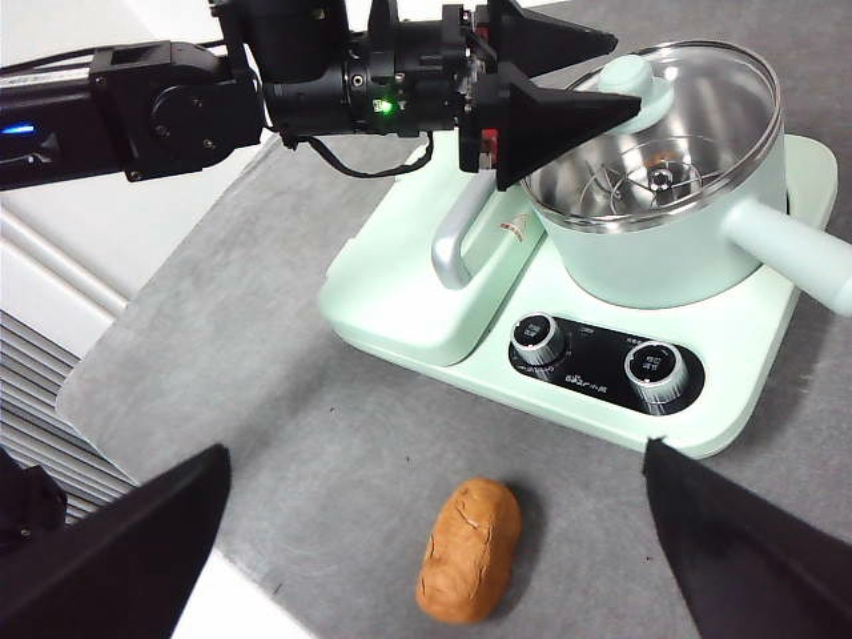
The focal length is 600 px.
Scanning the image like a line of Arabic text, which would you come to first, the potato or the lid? the lid
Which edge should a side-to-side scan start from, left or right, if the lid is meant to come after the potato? left
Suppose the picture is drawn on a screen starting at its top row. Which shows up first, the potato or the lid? the lid
